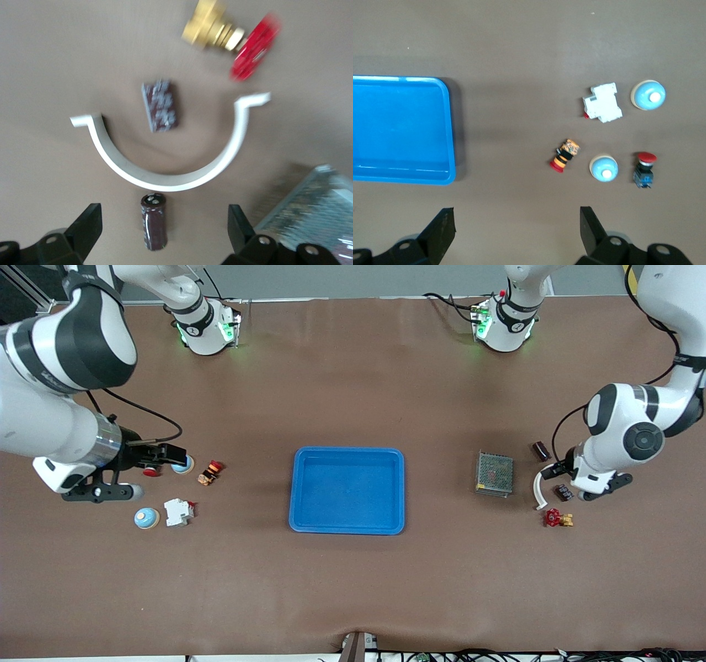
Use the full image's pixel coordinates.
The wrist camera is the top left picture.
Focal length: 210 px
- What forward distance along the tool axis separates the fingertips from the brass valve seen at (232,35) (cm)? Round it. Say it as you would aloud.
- two centimetres
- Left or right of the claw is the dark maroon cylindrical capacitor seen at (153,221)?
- left
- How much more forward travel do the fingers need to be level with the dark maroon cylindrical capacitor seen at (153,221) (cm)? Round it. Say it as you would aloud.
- eight centimetres
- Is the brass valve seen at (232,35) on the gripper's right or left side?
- right
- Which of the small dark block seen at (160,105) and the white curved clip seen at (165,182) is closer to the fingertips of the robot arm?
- the white curved clip
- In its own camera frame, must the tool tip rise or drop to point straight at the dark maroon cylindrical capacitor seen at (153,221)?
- down
